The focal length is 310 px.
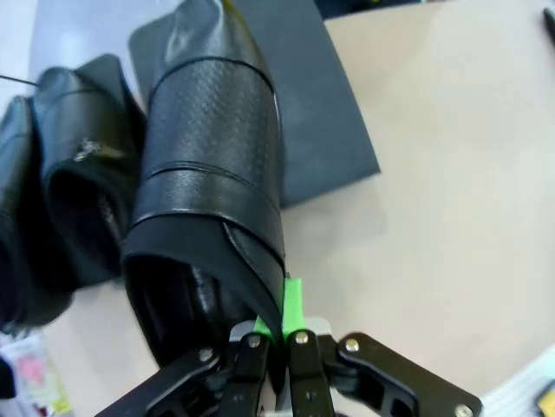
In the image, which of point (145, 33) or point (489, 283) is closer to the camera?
point (145, 33)

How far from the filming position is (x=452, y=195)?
369 millimetres

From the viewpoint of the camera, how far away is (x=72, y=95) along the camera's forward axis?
25.4 cm

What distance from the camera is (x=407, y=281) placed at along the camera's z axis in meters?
0.359

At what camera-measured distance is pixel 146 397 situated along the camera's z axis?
0.082 meters

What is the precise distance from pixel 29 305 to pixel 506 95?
67.8 cm

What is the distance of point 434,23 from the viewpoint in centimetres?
39.9

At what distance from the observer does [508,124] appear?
375 mm

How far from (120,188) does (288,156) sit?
16.3 cm

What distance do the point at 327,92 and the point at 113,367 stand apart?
1.463ft

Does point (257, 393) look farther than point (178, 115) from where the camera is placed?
No

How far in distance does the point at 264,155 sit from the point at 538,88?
54.8 cm

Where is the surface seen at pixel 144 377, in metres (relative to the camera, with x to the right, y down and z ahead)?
(-0.184, 0.221, 0.357)

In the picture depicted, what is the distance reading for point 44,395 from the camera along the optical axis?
41.21 inches

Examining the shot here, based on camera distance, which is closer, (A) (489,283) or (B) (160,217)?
(B) (160,217)

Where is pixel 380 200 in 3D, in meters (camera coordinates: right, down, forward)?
(0.122, -0.016, 0.373)

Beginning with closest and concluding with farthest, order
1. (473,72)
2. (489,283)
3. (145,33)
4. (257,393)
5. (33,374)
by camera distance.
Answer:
(257,393) < (145,33) < (489,283) < (473,72) < (33,374)

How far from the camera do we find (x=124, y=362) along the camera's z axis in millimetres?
361

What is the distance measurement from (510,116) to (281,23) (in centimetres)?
36.6

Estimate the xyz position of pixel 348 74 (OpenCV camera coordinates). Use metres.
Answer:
(0.092, -0.190, 0.394)

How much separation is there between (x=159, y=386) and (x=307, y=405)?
0.156 feet

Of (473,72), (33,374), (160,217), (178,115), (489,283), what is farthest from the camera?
(33,374)

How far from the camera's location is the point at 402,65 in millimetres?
392
